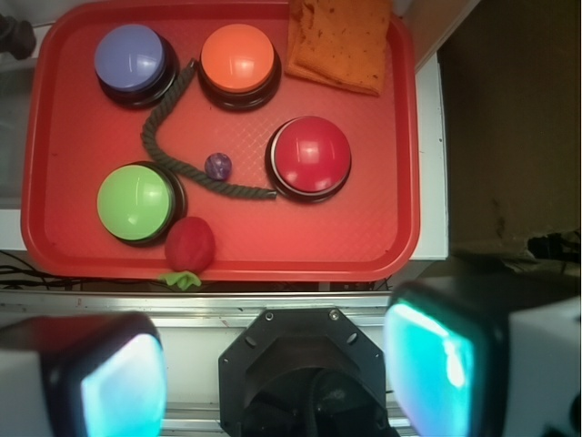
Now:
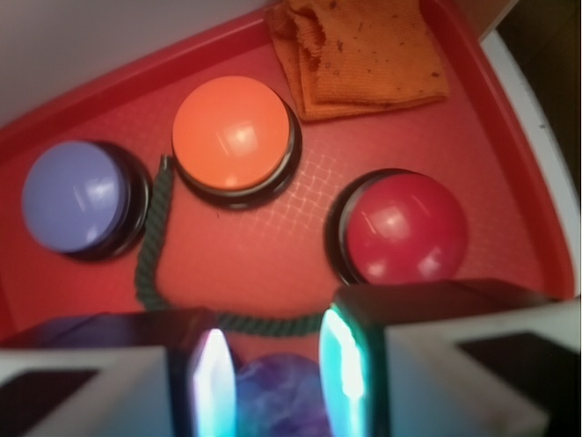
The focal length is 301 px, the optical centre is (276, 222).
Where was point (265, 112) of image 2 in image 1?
[261, 54]
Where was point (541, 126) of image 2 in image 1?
[440, 139]
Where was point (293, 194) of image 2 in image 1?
[261, 113]
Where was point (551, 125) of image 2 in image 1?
[446, 141]
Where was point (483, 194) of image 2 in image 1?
[377, 161]
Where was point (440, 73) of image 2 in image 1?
[379, 77]
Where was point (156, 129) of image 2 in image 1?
[194, 43]
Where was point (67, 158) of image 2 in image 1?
[135, 34]
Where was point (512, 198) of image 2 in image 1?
[395, 172]
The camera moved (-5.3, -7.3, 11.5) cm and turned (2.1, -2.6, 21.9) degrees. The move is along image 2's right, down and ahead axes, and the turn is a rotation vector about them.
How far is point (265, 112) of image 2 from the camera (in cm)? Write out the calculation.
In image 1: (261, 54)
Lens distortion: small
Without the rotation = (261, 54) rotated by (-2.1, 2.6, -21.9) degrees = (216, 83)
Shift in x = 216 - 265 = -49 px
Pixels from centre = 216 - 276 = -60 px
Depth = (focal length × move right - pixels from centre × move ahead) / shift = (301 × (-5.3) - (-60) × 11.5) / (-49) = (-1595.3 - (-690)) / (-49) = -905.3 / (-49) = 18.5 cm
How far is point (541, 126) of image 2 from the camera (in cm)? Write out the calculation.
In image 1: (440, 139)
Lens distortion: too large to triangulate
Depth ≈ 21.5 cm
